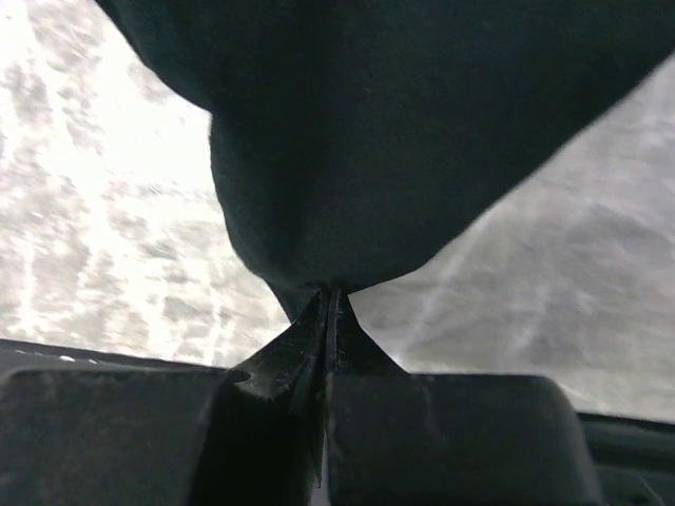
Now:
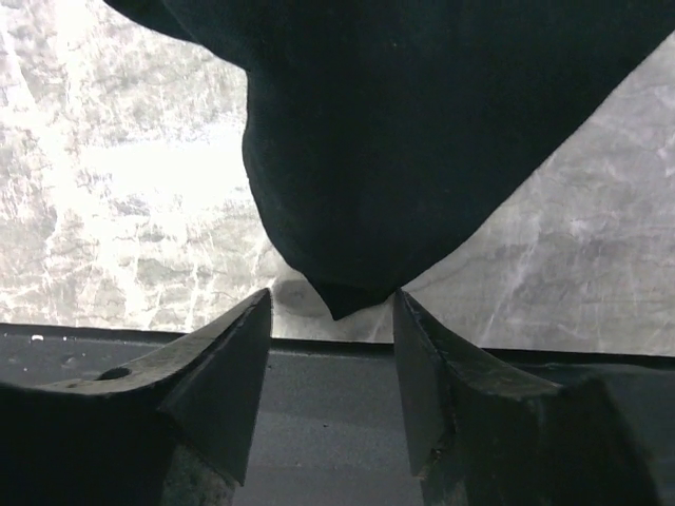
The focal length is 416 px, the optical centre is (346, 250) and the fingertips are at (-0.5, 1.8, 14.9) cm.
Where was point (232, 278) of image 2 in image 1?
[251, 321]
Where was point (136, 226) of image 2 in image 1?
[163, 268]
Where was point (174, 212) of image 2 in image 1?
[199, 258]
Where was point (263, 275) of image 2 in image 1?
[279, 320]
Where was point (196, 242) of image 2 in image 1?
[219, 287]
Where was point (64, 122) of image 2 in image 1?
[102, 173]
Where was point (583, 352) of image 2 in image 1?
[586, 412]
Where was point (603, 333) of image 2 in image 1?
[605, 396]
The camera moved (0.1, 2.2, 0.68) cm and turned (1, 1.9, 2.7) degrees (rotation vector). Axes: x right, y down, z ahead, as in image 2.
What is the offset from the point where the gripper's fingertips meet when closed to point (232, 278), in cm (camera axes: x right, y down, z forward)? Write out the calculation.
In image 1: (251, 321)
Lens distortion: small
Corrected for the turn = (251, 321) rotated by (-1, -1.9, -2.7) degrees = (240, 334)
Shift in y = 334 - 278 = 56 px
Pixels from centre = 334 - 250 = 84 px
Depth = (focal length × move down - pixels from centre × move ahead) / shift = (416 × 2.2 - 84 × 0.68) / 56 = (915.2 - 57.12) / 56 = 858.08 / 56 = 15.3 cm
Right of the camera = (x - centre x) × depth / focal length = (232 - 346) × 15.3 / 416 = -4.2 cm
Down from the camera = (y - centre y) × depth / focal length = (278 - 250) × 15.3 / 416 = 1.0 cm
Offset = (right, down, depth) - fingertips = (-4.2, 1.0, 15.3) - (-0.5, 1.8, 14.9) = (-3.7, -0.8, 0.4) cm
Between the fingers? maybe
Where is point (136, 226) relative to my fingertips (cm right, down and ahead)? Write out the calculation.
In image 1: (163, 268)
Lens distortion: small
Corrected for the turn = (163, 268) rotated by (-1, -1.9, -2.7) degrees = (147, 285)
Shift in y = 285 - 226 = 59 px
Pixels from centre = 285 - 250 = 35 px
Depth = (focal length × move down - pixels from centre × move ahead) / shift = (416 × 2.2 - 35 × 0.68) / 59 = (915.2 - 23.8) / 59 = 891.4 / 59 = 15.1 cm
Right of the camera = (x - centre x) × depth / focal length = (136 - 346) × 15.1 / 416 = -7.6 cm
Down from the camera = (y - centre y) × depth / focal length = (226 - 250) × 15.1 / 416 = -0.9 cm
Offset = (right, down, depth) - fingertips = (-7.6, -0.9, 15.1) - (-0.5, 1.8, 14.9) = (-7.1, -2.7, 0.2) cm
Between the fingers? no
